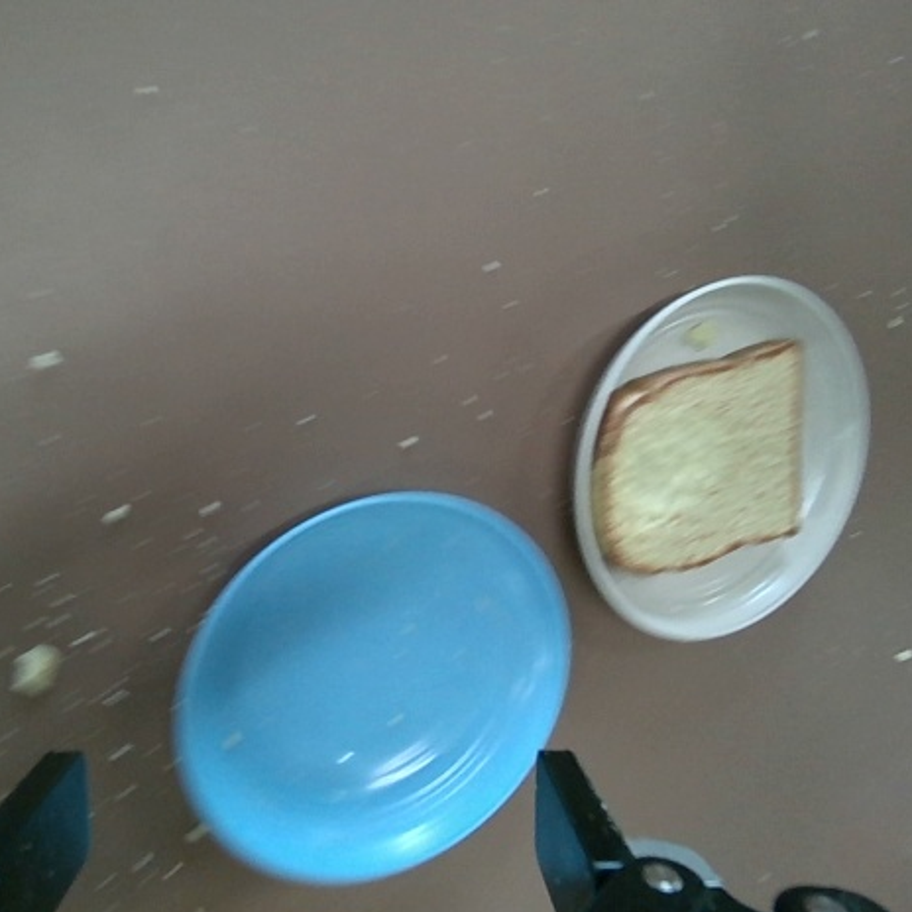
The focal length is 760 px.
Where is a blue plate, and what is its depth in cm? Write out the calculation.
Pixel: (376, 673)
Edge pixels: (220, 838), (523, 535)
Span in pixels = sqrt((523 - 220)^2 + (838 - 535)^2) = 429 px
Actual span ≈ 20.0 cm
Distance from the camera = focal length * actual span / span in pixels = 760 * 20.0 / 429 = 35.4 cm
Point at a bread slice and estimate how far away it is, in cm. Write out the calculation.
Pixel: (698, 451)
Edge pixels: (698, 362), (698, 565)
Span in pixels = 565 - 362 = 203 px
Actual span ≈ 11.1 cm
Distance from the camera = focal length * actual span / span in pixels = 760 * 11.1 / 203 = 41.6 cm
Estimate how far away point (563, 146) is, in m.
0.365
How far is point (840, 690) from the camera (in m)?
0.515
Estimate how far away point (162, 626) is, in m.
0.344
